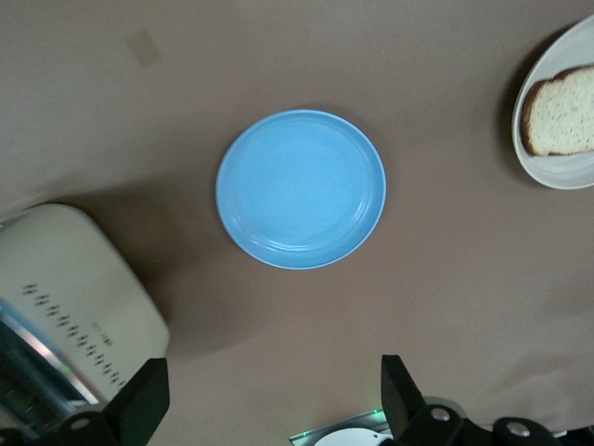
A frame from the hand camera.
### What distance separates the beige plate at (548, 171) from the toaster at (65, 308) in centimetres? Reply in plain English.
Around 56.3 centimeters, point to point.

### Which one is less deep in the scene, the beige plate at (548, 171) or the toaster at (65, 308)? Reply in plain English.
The toaster is closest.

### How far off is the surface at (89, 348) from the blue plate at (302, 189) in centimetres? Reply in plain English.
Looks like 27.7 centimeters.

